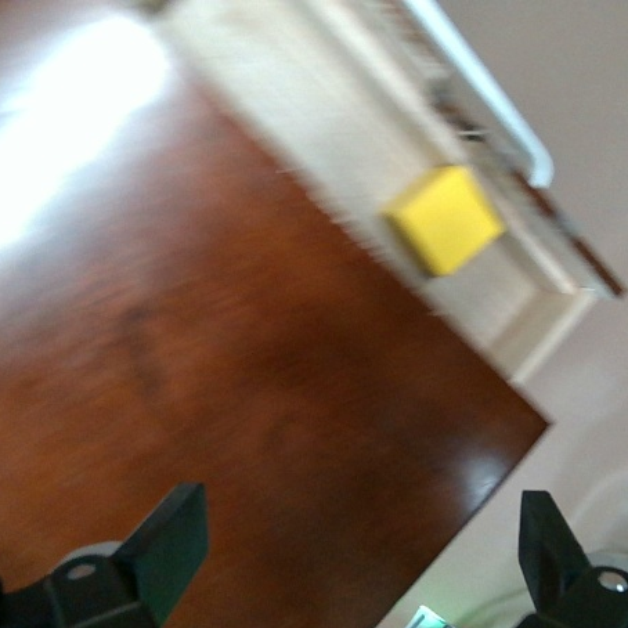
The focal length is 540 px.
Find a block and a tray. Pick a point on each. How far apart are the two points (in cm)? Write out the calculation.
Block: pixel (447, 219), depth ≈ 37.1 cm
Tray: pixel (277, 56), depth ≈ 33.9 cm
Difference across the image ≈ 14.9 cm
Depth difference = 37.1 - 33.9 = 3.2 cm
Distance = sqrt(difference across the image^2 + depth difference^2) = sqrt(14.9^2 + 3.2^2) = 15.2 cm
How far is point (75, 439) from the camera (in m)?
0.250
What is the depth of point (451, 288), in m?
0.445
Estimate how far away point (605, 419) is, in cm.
61.4
